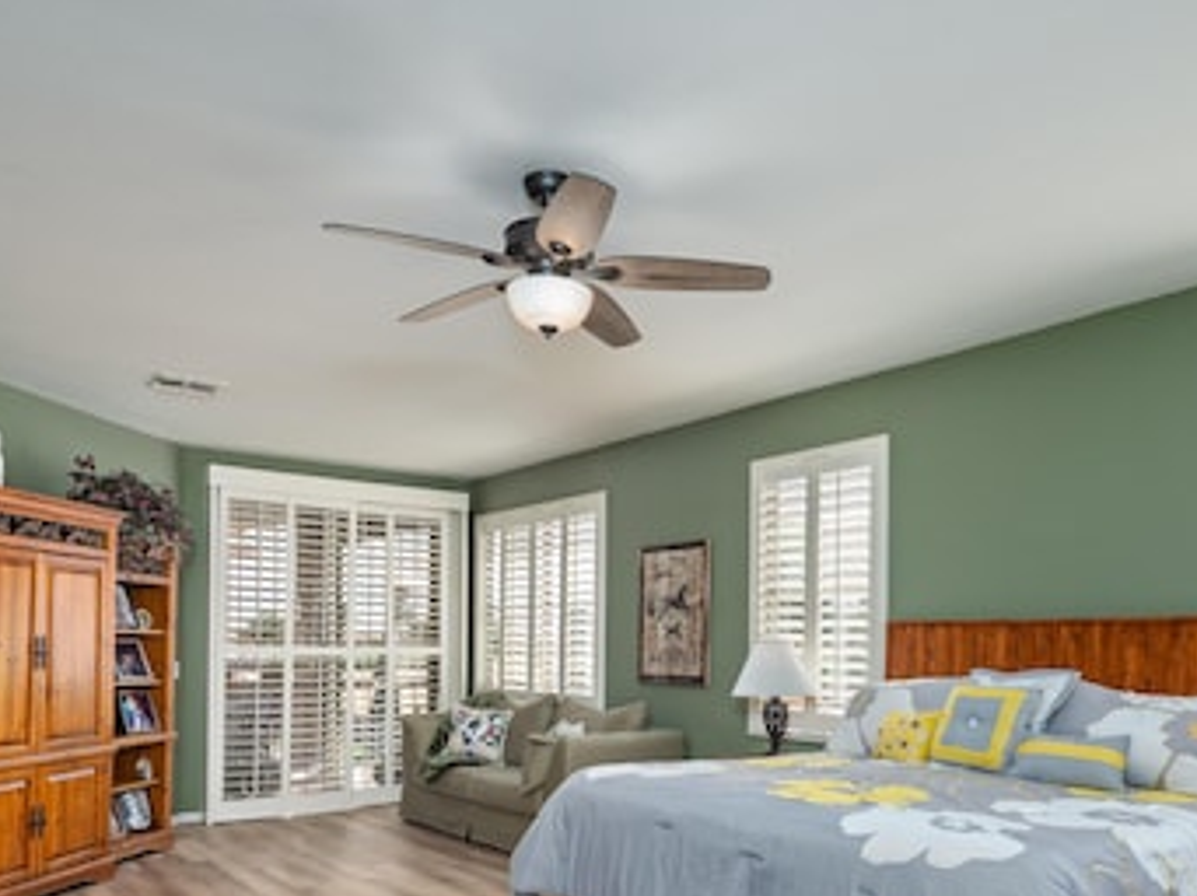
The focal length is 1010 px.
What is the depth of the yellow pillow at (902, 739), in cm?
399.6
